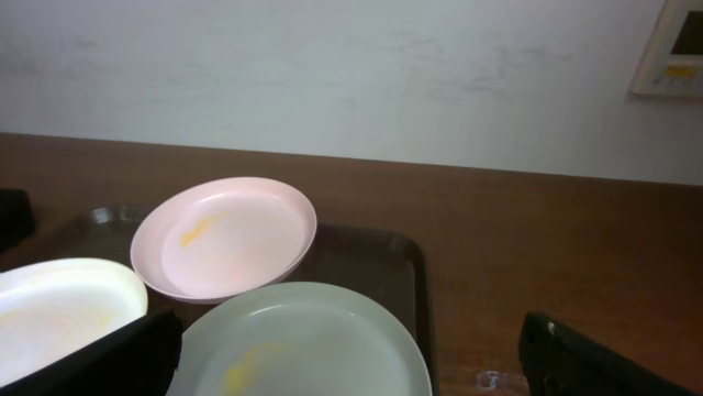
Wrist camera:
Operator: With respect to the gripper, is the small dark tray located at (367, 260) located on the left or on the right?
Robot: right
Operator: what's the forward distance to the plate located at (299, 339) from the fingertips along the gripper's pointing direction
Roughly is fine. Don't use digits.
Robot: fourteen centimetres
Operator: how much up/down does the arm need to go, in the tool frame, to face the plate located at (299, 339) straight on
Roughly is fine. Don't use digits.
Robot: down by fifteen centimetres
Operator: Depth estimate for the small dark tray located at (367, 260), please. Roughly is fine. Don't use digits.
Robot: thirty-nine centimetres
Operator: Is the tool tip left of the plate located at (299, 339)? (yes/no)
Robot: no
